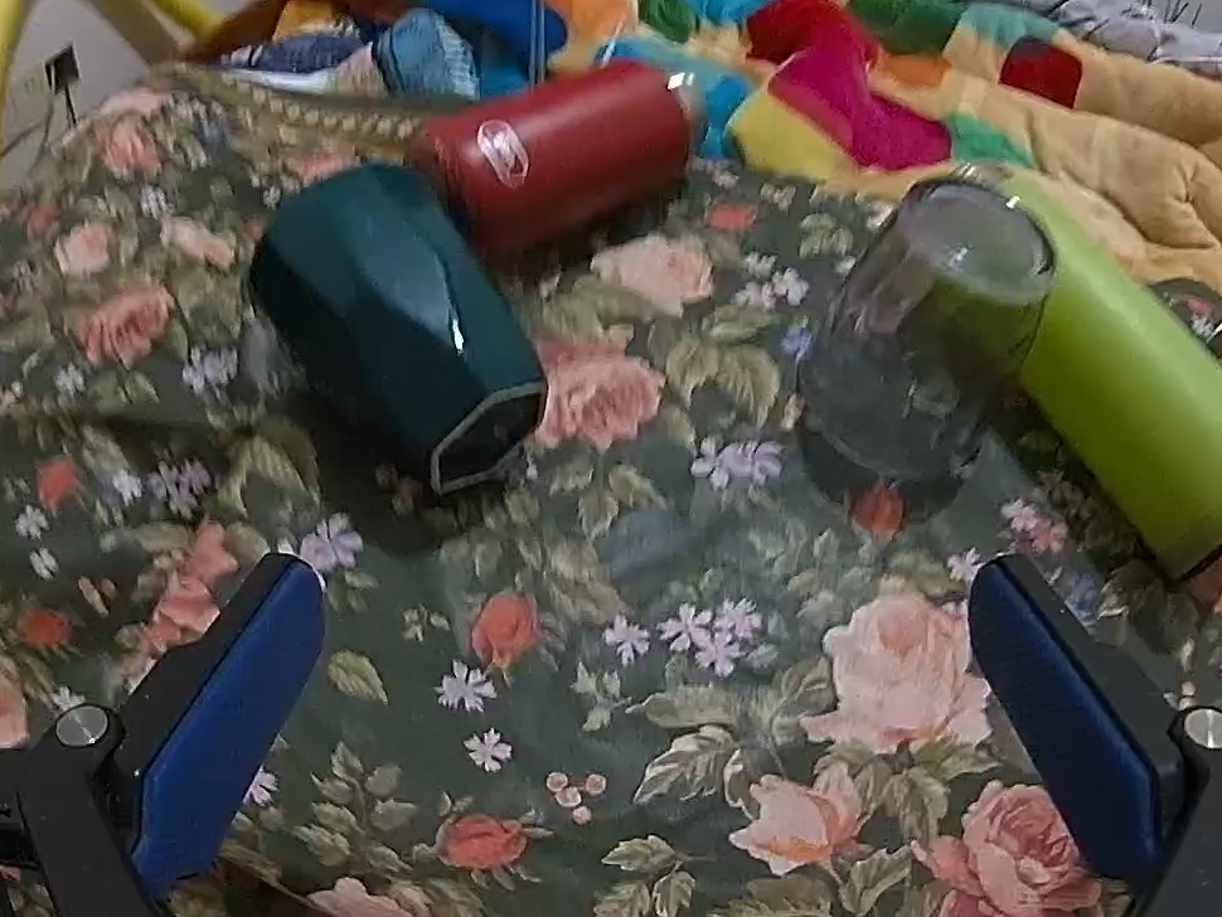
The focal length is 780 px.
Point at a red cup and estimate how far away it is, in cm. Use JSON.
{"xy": [558, 156], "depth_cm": 27.8}
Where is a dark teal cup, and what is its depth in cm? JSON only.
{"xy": [394, 320], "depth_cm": 20.2}
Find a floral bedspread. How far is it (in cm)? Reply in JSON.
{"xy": [646, 742], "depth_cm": 18.9}
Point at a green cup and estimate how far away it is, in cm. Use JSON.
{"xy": [1138, 389], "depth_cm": 22.8}
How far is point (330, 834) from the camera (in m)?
0.16
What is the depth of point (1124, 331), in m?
0.24
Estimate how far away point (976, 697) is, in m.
0.20
